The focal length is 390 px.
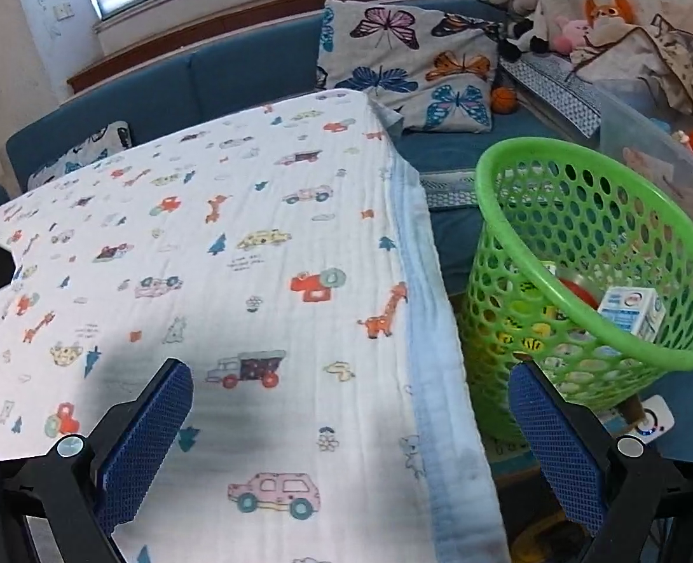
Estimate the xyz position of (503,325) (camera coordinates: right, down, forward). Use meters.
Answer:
(0.118, 0.035, 0.278)

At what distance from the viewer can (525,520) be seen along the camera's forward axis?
37.5 centimetres

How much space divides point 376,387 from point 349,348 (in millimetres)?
35

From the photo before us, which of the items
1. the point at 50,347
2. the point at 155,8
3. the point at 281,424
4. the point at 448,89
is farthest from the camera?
the point at 155,8

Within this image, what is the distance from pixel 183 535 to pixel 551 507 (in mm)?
410

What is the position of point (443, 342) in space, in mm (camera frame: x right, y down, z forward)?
(60, 39, 238)

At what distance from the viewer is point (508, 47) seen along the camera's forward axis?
3.391 feet

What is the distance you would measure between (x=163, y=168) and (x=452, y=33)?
100.5 centimetres

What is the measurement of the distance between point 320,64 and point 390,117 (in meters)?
0.677

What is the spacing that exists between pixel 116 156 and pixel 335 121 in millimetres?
433

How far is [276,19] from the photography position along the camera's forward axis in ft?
4.270

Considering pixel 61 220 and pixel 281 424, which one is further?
pixel 61 220

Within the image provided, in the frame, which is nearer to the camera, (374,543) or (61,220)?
(374,543)

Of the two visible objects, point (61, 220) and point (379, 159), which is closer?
point (379, 159)

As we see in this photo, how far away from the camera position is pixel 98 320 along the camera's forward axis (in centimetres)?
31.5

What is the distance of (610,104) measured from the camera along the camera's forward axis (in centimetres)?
58.2

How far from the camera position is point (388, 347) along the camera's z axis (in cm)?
24.6

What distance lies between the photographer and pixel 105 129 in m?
1.224

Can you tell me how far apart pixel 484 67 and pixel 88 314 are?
124.1cm

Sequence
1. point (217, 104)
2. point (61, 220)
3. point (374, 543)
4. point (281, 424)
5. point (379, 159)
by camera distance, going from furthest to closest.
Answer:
point (217, 104) → point (61, 220) → point (379, 159) → point (281, 424) → point (374, 543)

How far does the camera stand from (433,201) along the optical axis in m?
0.826

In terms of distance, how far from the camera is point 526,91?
1026 mm

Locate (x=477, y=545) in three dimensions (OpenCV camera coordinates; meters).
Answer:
(0.063, 0.131, 0.153)
